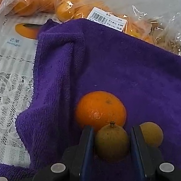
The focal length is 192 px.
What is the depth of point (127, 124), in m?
0.184
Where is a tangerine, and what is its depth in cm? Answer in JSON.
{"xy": [100, 110], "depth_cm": 14.5}
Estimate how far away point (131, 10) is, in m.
0.307
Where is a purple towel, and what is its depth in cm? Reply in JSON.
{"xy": [161, 85], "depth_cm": 25.8}
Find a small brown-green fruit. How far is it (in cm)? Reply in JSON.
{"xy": [111, 142], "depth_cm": 11.3}
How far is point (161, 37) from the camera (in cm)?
31.5
